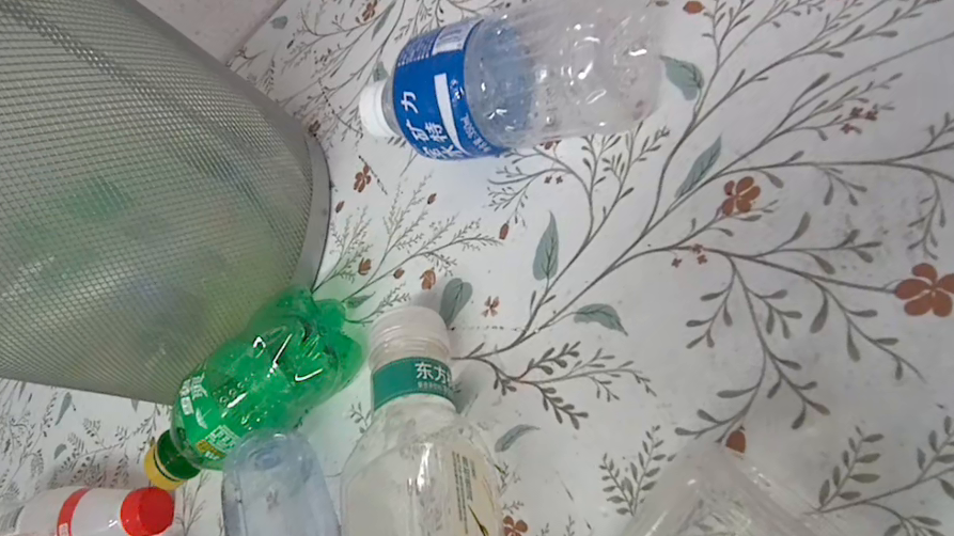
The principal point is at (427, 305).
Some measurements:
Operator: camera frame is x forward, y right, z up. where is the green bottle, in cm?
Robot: 39.3, -7.9, -3.7
